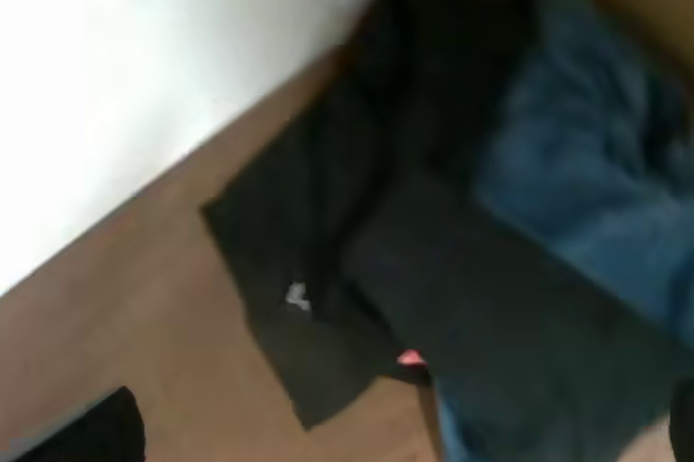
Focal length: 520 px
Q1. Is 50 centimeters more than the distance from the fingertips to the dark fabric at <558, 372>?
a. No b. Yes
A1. b. Yes

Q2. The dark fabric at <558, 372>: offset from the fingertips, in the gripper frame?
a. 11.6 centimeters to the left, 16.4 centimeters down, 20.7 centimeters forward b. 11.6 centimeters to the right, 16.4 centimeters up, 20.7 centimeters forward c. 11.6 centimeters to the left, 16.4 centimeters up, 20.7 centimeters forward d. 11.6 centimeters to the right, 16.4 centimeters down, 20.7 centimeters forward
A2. d. 11.6 centimeters to the right, 16.4 centimeters down, 20.7 centimeters forward

